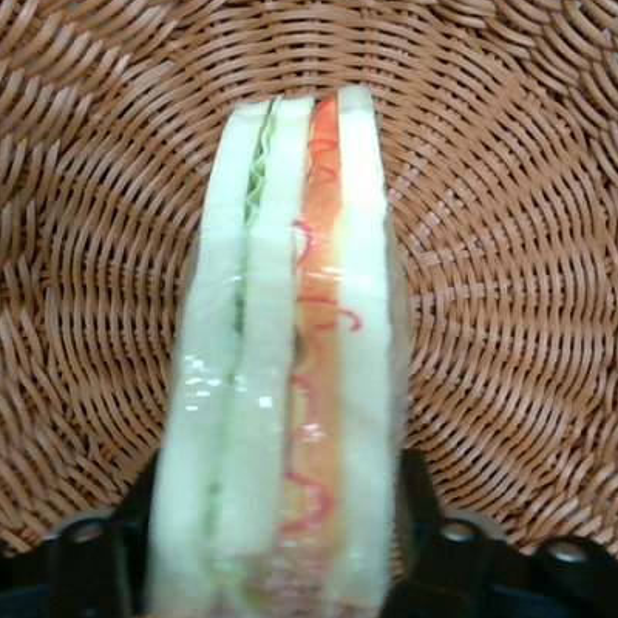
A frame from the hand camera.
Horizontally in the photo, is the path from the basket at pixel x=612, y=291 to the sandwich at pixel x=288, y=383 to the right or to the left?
left
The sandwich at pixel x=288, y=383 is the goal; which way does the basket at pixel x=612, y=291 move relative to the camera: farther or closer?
closer
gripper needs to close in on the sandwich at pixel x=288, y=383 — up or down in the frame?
up
